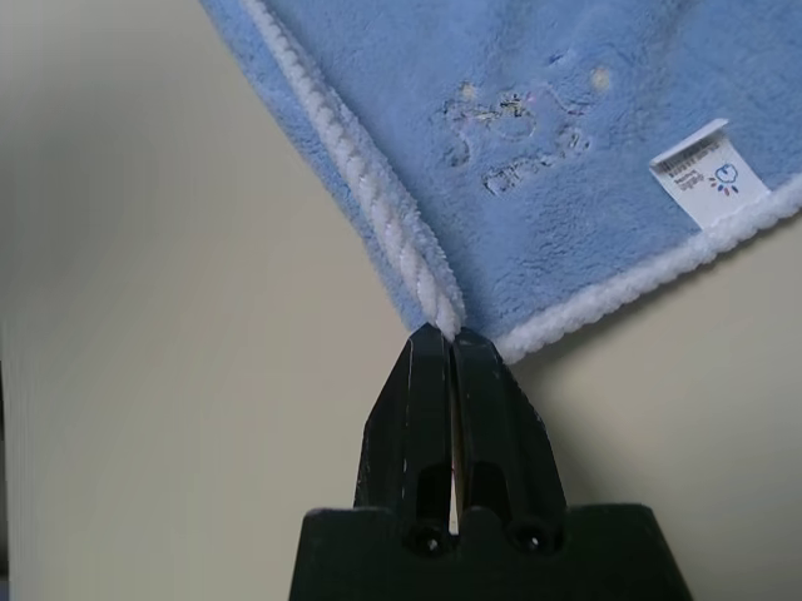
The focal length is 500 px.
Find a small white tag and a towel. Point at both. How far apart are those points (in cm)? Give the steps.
Small white tag: pixel (703, 172), depth ≈ 14.9 cm
Towel: pixel (483, 137), depth ≈ 16.1 cm
Difference in the image plane ≈ 6.7 cm
Depth difference = 16.1 − 14.9 = 1.2 cm
Total distance = √(difference in the image plane² + depth difference²) = √(6.7² + 1.2²) = 6.8 cm
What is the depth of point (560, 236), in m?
0.144
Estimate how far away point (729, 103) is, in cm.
14.9
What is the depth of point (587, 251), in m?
0.141
